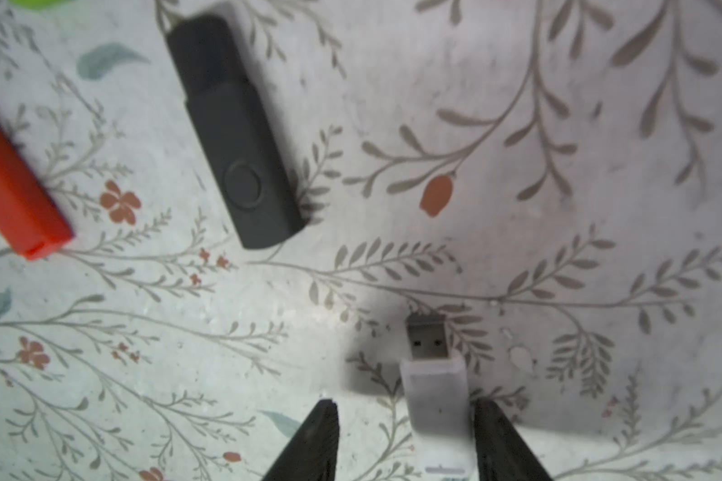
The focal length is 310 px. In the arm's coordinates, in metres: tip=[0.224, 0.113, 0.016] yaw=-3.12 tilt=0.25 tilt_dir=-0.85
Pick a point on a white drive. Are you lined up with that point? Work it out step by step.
White drive: pixel (437, 413)
Going straight down, the gripper lands at: (411, 404)
Offset right in the image ≈ 0.009 m
Offset up in the image ≈ -0.002 m
Image right, in the arm's axes = (cos(yaw), sin(yaw)) = (cos(-3.12), sin(-3.12)) = (-1.000, -0.022)
Image up, in the arm's axes = (-sin(yaw), cos(yaw)) = (0.022, -1.000)
Move = offset right * image right + offset up * image up = 0.009 * (-1.000, -0.022) + (-0.002) * (0.022, -1.000) = (-0.009, 0.002) m
New position = tip + move = (0.224, 0.113) + (-0.009, 0.002) = (0.215, 0.115) m
Length of the move = sqrt((-0.009)^2 + 0.002^2) = 0.009 m
Lined up (within 0.02 m)? 0.009 < 0.02, so yes
